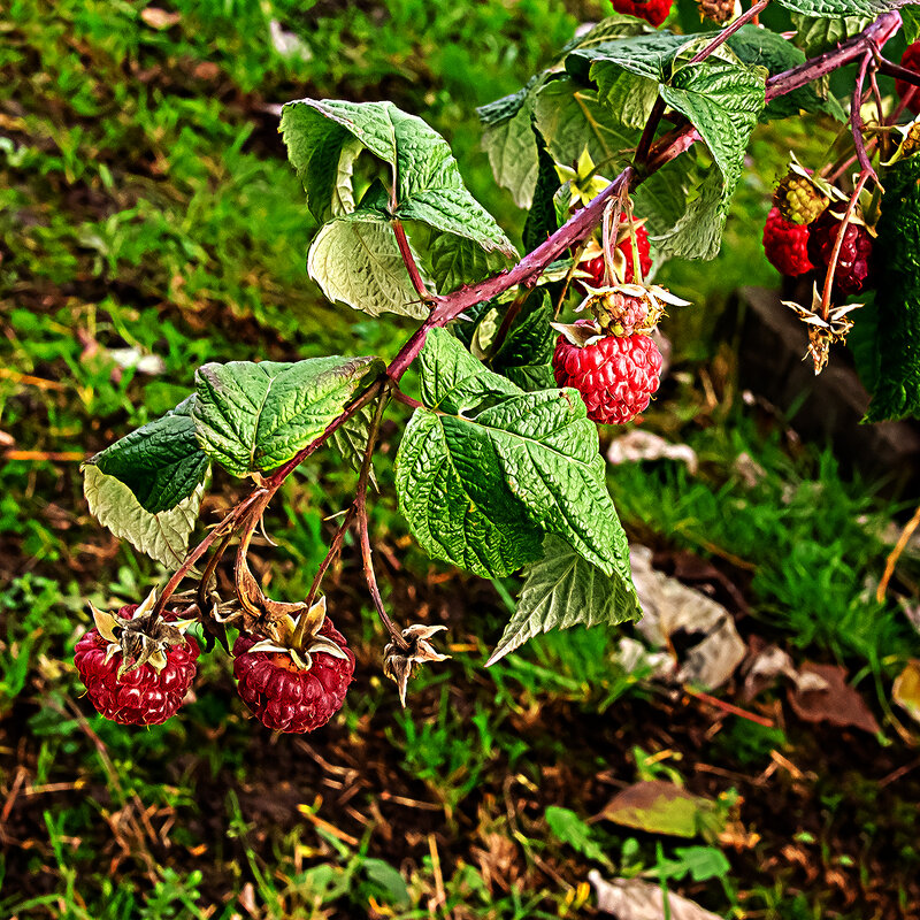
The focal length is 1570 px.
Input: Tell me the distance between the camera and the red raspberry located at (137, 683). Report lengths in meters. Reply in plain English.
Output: Measured from the camera, the red raspberry located at (137, 683) is 0.255 meters away.
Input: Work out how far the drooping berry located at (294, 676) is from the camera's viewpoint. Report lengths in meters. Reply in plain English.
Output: The distance between the camera and the drooping berry located at (294, 676) comes out to 0.255 meters.
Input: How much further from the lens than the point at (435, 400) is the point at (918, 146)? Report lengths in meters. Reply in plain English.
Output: From the camera, the point at (918, 146) is more distant than the point at (435, 400) by 0.045 meters.
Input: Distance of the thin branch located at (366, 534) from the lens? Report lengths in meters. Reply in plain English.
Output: Looking through the camera, the thin branch located at (366, 534) is about 0.231 meters away.
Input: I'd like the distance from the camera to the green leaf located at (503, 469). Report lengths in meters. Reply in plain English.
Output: Looking through the camera, the green leaf located at (503, 469) is about 0.238 meters away.
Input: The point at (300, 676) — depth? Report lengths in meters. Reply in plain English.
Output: The distance from the camera to the point at (300, 676) is 0.256 meters.
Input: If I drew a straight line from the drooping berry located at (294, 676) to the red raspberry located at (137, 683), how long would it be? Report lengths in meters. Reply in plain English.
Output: The Euclidean distance from the drooping berry located at (294, 676) to the red raspberry located at (137, 683) measures 0.026 meters.
